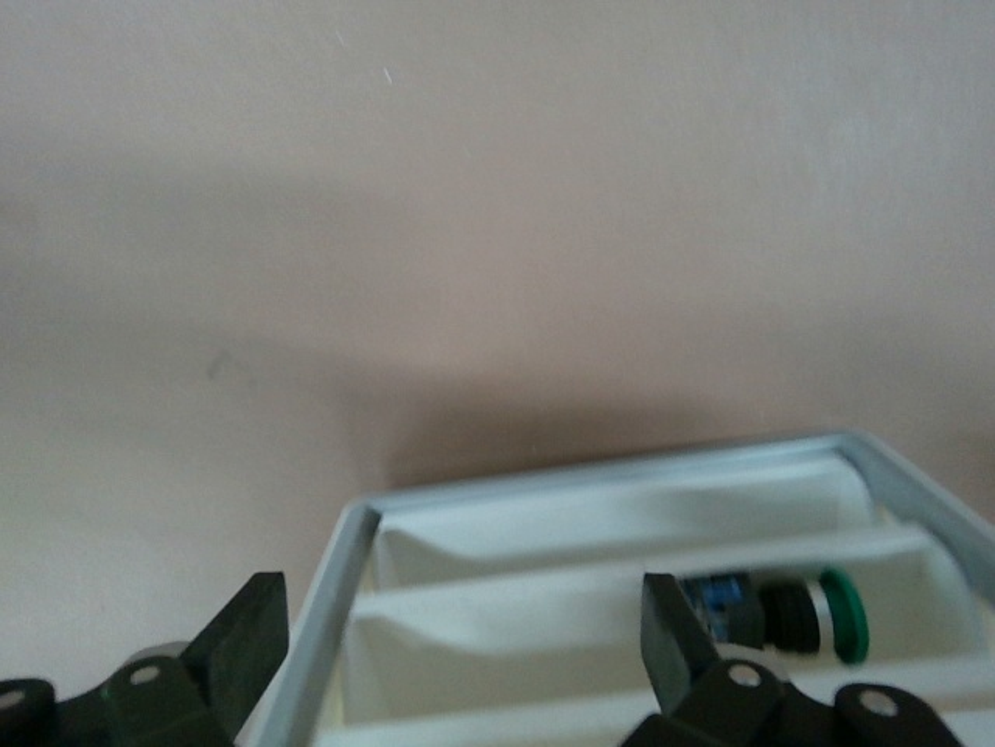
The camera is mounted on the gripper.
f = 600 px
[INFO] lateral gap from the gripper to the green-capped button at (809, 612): 131 mm to the right
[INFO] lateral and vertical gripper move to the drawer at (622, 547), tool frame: 75 mm to the right, then 42 mm down
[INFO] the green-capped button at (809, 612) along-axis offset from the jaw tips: 68 mm
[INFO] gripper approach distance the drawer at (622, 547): 157 mm
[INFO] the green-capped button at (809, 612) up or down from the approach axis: down
